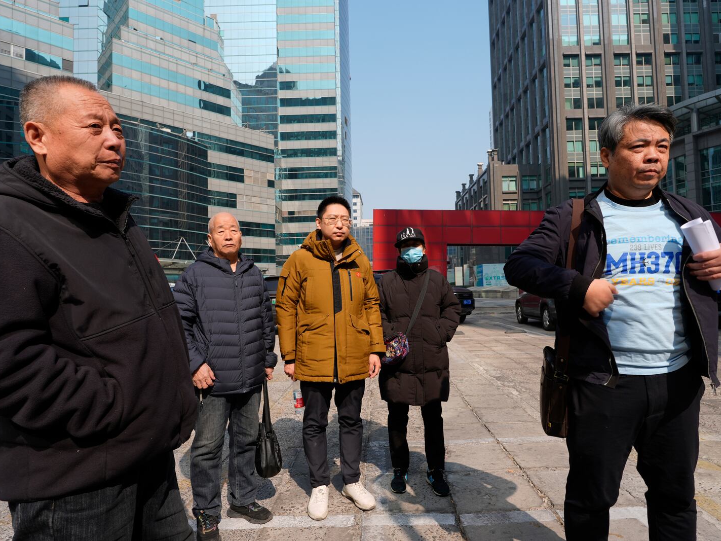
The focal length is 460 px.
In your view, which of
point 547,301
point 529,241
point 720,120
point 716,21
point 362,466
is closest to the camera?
point 529,241

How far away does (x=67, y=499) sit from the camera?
1343 mm

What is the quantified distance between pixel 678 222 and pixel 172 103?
2928 inches

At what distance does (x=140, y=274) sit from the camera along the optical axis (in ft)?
5.28

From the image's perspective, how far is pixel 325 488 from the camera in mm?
3122

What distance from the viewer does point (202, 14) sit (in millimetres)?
77739

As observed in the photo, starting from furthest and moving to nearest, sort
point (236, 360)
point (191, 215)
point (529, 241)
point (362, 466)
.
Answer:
point (191, 215), point (362, 466), point (236, 360), point (529, 241)

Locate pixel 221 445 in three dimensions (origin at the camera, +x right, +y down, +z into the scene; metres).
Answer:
(-0.89, 1.13, 3.00)

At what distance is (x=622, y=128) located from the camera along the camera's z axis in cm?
189

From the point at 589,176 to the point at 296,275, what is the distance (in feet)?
176

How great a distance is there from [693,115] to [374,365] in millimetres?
47405

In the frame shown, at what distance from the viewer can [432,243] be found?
27526 mm

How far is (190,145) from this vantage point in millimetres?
62385

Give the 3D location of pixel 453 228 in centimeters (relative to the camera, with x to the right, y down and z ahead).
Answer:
(562, -249, 2750)

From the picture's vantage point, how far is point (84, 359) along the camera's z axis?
53.4 inches

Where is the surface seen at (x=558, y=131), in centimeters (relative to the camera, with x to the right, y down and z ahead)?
(2200, -1543, 5052)

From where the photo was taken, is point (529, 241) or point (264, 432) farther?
point (264, 432)

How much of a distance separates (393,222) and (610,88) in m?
38.1

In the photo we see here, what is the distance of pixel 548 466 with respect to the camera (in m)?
3.59

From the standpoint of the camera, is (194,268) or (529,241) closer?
(529,241)

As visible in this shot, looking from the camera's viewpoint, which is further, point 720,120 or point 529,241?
point 720,120

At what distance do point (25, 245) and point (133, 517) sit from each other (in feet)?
3.02

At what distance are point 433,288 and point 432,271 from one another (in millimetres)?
164
